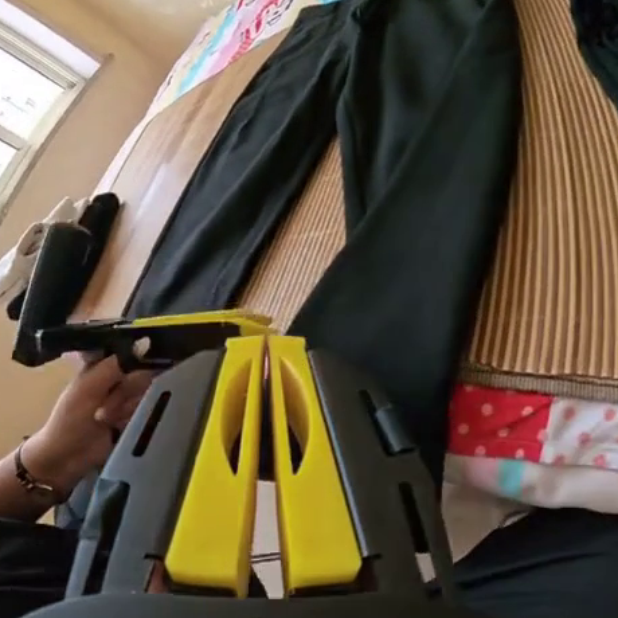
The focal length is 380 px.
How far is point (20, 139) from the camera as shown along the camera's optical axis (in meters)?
1.451

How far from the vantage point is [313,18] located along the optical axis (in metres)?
0.704

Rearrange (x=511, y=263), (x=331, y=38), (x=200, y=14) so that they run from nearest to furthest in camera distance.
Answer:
1. (x=511, y=263)
2. (x=331, y=38)
3. (x=200, y=14)

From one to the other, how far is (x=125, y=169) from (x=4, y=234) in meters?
0.812

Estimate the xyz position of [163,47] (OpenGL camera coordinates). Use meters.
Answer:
(-0.743, 1.455, -1.703)

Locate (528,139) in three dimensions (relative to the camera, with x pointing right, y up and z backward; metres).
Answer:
(0.207, 0.160, -0.306)

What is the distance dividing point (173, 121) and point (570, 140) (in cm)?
105.8

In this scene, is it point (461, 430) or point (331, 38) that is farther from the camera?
point (331, 38)

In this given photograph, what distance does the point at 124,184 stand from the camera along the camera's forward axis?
1054mm

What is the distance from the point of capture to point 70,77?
158.9cm

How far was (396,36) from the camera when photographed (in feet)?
1.465

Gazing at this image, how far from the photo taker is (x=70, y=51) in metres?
1.469

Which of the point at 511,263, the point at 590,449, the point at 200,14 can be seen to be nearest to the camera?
the point at 590,449

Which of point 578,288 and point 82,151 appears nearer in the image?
point 578,288

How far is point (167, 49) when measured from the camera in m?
1.710

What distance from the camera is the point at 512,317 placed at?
0.826 feet

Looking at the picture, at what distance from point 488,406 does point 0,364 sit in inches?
77.47

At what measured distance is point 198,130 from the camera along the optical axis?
2.742 ft

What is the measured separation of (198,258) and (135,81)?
5.985ft

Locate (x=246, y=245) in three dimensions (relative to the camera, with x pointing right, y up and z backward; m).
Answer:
(-0.078, 0.081, -0.471)

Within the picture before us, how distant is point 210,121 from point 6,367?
1530 millimetres

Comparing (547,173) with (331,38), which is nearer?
(547,173)

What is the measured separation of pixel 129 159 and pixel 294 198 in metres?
0.987
